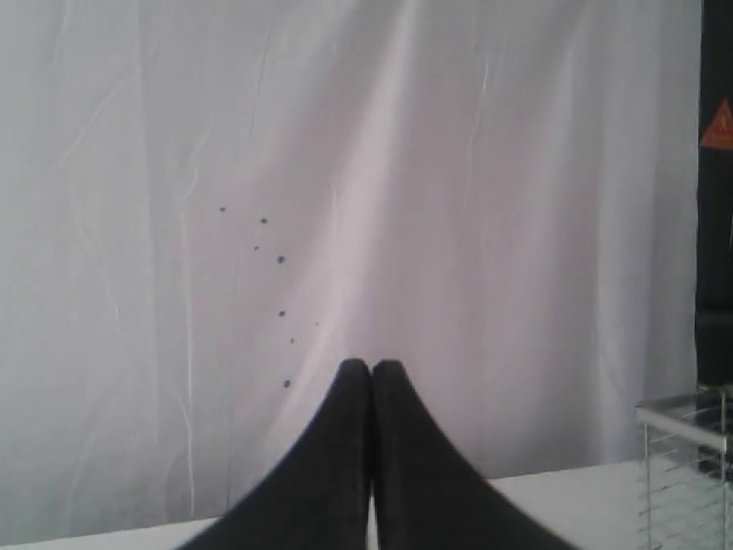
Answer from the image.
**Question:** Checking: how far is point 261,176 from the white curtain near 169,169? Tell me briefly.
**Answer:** Somewhere around 113 mm.

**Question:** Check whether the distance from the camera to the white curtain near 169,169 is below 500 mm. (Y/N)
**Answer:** N

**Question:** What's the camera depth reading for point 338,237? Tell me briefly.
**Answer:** Around 785 mm.

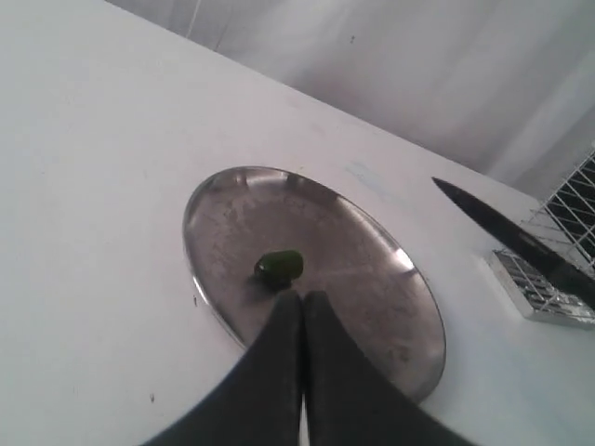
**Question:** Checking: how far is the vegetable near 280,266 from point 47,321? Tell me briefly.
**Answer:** Somewhere around 162 mm.

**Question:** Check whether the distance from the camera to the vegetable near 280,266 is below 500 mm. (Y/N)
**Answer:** Y

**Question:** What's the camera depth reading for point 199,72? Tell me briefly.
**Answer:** Around 616 mm.

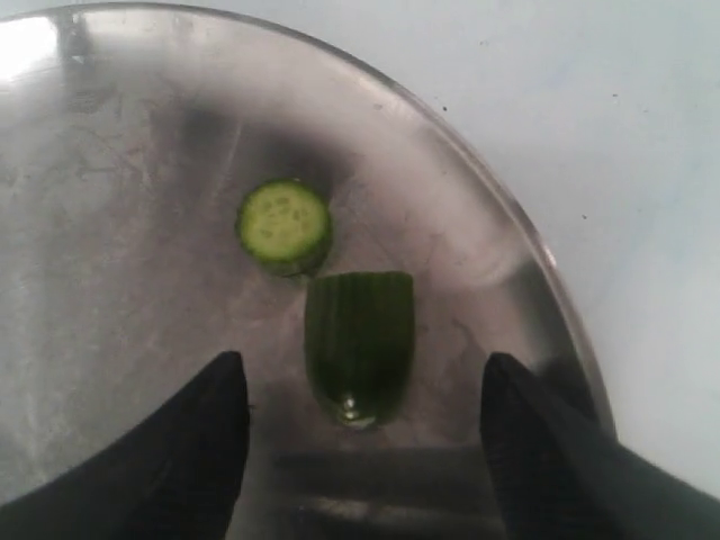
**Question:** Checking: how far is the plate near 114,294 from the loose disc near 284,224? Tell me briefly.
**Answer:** Somewhere around 50 mm.

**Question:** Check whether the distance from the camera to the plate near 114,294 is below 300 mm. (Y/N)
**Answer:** Y

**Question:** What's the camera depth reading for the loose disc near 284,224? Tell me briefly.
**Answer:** Around 135 mm.

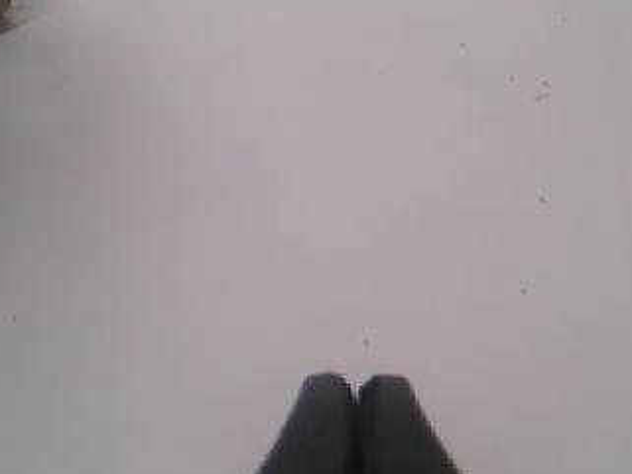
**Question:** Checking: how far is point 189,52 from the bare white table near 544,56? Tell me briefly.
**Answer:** Somewhere around 174 mm.

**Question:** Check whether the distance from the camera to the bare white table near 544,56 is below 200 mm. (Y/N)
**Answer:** N

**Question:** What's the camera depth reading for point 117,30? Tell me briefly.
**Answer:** Around 436 mm.

